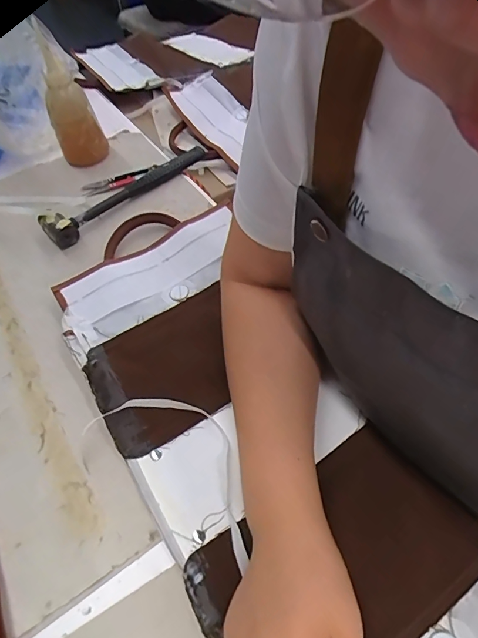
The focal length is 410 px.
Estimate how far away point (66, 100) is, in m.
0.51
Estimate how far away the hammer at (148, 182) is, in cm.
54.4
